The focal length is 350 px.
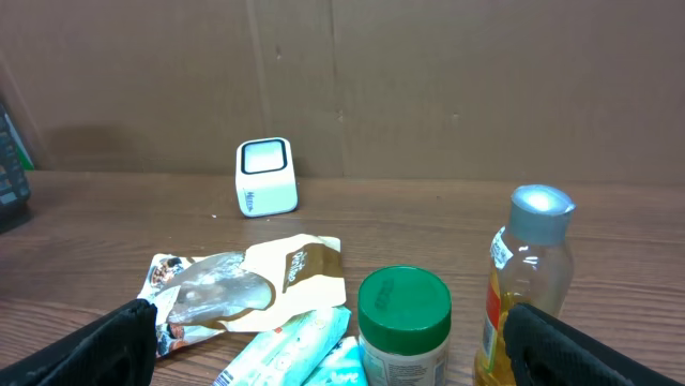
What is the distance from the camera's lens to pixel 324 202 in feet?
1.880

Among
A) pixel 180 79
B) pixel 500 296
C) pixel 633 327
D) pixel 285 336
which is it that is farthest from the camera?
pixel 180 79

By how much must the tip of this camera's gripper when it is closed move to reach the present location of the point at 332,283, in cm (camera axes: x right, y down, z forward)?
(-0.6, 4.8, 21.7)

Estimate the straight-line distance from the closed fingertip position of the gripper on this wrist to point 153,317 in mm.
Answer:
51

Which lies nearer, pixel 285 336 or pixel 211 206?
pixel 285 336

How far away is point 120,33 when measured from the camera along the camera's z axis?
0.659 metres

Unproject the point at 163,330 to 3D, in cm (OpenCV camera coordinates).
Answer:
(-15.5, 12.2, 30.3)

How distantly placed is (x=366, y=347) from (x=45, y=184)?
0.843 meters

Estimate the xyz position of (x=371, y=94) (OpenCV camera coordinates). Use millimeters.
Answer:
(55, -163, 587)

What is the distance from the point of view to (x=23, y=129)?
841mm

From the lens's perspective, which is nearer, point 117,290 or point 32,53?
point 117,290

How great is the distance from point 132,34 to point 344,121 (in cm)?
43.9

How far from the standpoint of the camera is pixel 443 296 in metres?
0.241

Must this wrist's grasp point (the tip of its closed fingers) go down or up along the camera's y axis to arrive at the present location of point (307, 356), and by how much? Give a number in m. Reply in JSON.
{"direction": "down", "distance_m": 0.087}

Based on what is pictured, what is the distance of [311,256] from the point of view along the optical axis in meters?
0.358

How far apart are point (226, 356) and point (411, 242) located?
25.2 cm

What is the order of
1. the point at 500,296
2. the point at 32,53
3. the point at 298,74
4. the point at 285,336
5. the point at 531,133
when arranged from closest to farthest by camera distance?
1. the point at 500,296
2. the point at 285,336
3. the point at 531,133
4. the point at 298,74
5. the point at 32,53

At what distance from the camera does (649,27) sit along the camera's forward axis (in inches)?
17.95

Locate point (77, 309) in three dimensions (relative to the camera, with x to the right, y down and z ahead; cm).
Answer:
(-29.0, 13.0, 38.1)

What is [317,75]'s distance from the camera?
0.596 meters

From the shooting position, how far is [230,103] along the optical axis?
2.173 ft

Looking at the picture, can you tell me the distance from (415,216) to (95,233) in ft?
1.620

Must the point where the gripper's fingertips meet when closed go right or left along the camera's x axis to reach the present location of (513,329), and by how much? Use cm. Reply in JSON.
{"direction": "right", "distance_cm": 4.6}

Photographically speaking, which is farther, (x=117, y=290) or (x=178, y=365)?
(x=117, y=290)

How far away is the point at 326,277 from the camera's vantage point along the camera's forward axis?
1.051ft

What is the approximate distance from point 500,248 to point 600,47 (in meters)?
0.441

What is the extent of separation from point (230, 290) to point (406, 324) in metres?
0.193
